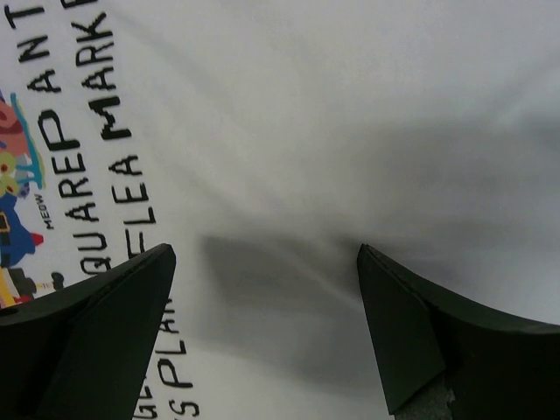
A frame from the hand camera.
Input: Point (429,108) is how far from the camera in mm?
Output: 127
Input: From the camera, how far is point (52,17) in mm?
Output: 156
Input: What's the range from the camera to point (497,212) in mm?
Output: 130
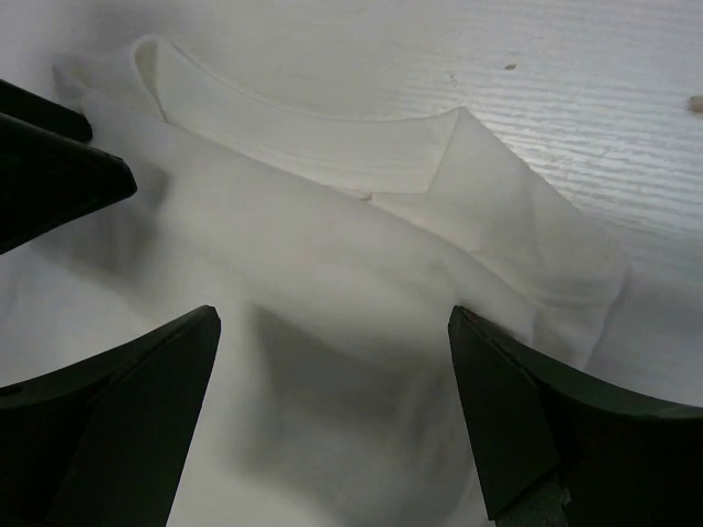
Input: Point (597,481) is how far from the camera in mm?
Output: 63
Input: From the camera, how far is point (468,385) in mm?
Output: 128
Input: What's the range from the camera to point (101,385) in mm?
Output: 80
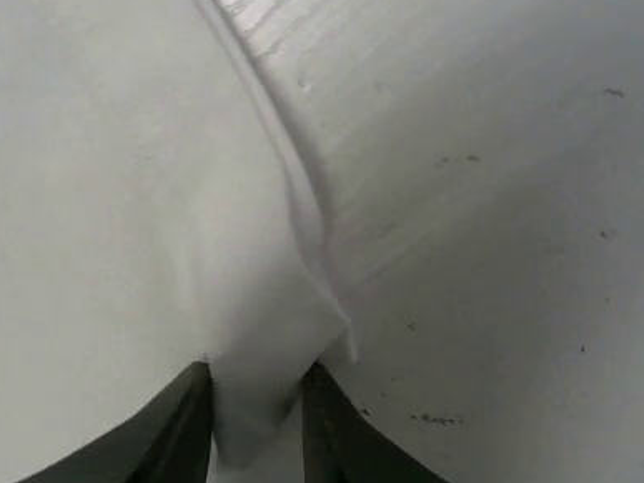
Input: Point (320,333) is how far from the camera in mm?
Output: 144
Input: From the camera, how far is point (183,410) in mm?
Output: 108
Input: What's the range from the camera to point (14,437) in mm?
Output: 149
